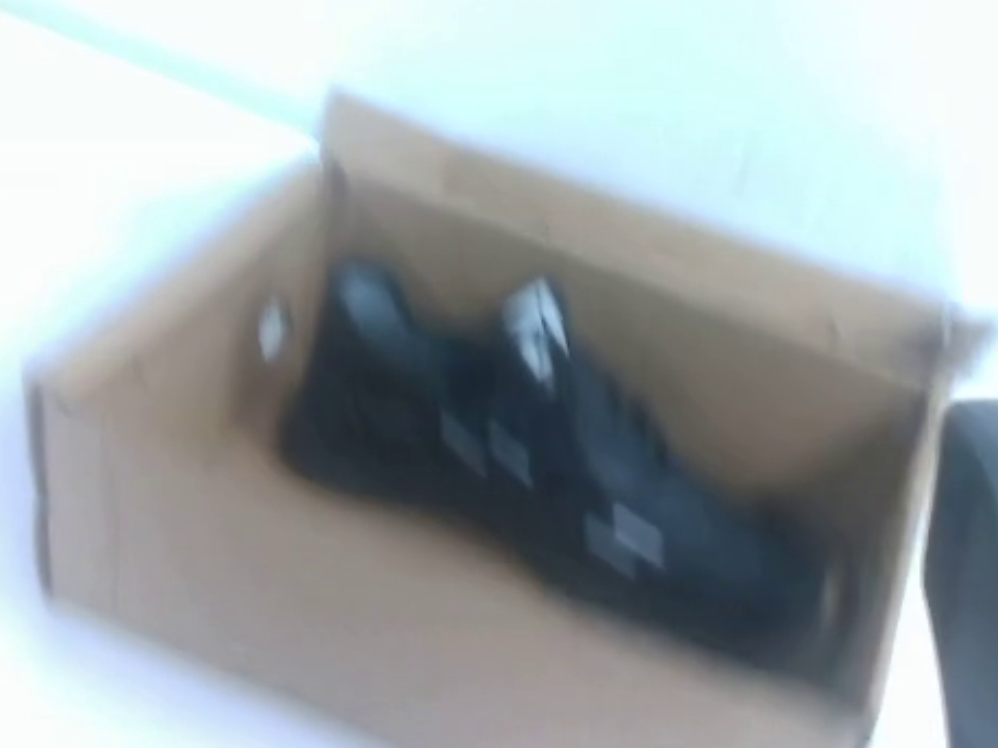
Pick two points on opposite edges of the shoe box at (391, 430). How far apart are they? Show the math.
True span ~ 31.7 cm
Edges: (96, 328), (897, 606)
Apparent span = sqrt((897 - 96)**2 + (606 - 328)**2) = 848 px
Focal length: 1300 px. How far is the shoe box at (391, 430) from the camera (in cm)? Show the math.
Depth = focal length * true span / apparent span = 1300 * 31.7 / 848 = 48.6 cm
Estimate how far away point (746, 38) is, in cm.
72.7
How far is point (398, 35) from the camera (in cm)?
83.2
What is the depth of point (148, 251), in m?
0.76
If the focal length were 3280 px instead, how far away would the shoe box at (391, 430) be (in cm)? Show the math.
Depth = focal length * true span / apparent span = 3280 * 31.7 / 848 = 122.6 cm
